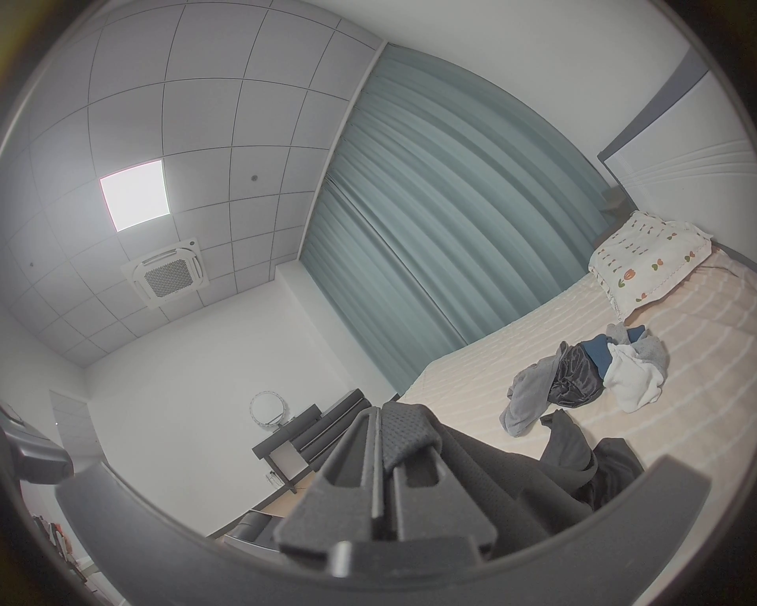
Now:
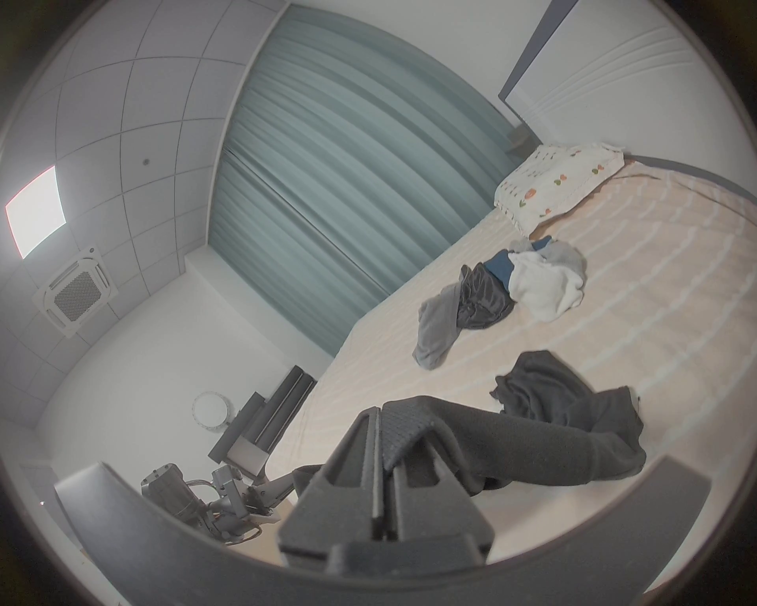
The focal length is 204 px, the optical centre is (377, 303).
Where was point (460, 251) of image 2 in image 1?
[551, 315]
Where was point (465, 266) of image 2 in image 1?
[564, 343]
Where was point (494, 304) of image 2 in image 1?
[586, 386]
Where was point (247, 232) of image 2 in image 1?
[338, 257]
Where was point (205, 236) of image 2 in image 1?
[298, 253]
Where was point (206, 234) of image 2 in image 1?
[298, 251]
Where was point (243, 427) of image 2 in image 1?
[293, 433]
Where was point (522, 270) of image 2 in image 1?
[618, 363]
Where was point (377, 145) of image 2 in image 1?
[476, 195]
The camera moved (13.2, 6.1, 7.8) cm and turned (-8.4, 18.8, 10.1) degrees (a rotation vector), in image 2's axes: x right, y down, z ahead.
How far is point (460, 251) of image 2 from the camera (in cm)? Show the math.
In image 1: (551, 315)
Lens distortion: too large to triangulate
Depth by eye ≈ 103.6 cm
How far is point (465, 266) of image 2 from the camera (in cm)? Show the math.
In image 1: (564, 343)
Lens distortion: too large to triangulate
Depth by eye ≈ 57.2 cm
